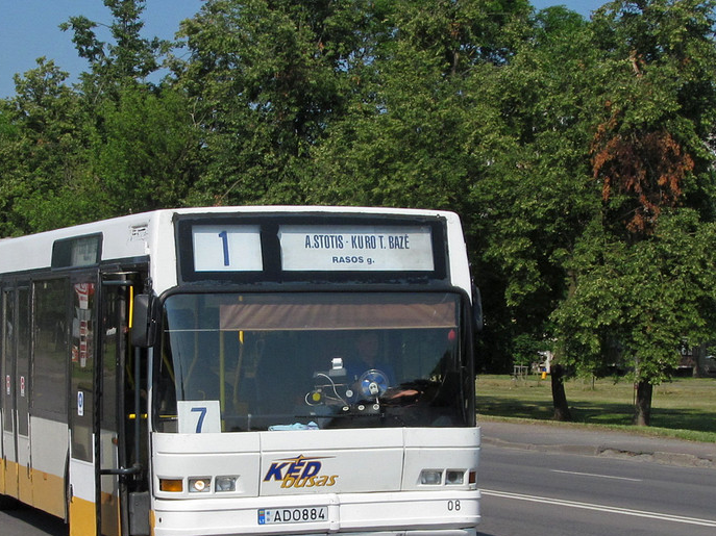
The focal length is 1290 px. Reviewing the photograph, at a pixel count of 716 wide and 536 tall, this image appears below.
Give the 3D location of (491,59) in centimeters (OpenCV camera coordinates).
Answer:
(602, -945, 5913)

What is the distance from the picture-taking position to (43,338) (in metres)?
11.7

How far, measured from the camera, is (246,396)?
30.0ft

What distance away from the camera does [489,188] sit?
123 ft

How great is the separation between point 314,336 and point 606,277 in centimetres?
2599

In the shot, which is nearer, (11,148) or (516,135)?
(516,135)

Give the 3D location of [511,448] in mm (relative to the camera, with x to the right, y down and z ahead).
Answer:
(2956, 3495, 25445)

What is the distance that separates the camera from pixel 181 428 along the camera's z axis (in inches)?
353

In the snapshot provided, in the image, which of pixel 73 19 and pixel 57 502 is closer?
pixel 57 502

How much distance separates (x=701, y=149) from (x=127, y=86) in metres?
31.1

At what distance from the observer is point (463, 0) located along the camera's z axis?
176ft

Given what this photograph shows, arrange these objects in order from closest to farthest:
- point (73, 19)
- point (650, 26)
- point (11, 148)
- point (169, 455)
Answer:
point (169, 455) → point (650, 26) → point (11, 148) → point (73, 19)

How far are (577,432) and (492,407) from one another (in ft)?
59.5

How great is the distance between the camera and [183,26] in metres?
63.2

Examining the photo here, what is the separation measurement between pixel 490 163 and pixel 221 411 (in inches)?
1188

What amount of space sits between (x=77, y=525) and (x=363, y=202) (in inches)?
1067

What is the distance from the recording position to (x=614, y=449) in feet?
79.2

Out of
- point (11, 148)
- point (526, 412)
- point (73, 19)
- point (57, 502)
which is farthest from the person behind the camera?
point (73, 19)

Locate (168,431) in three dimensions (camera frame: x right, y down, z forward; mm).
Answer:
(-1324, 1144, 8970)

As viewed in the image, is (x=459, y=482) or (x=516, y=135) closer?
(x=459, y=482)

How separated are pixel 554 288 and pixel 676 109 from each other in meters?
8.01

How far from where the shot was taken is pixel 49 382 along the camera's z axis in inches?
453

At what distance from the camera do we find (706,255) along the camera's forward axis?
33.9 metres
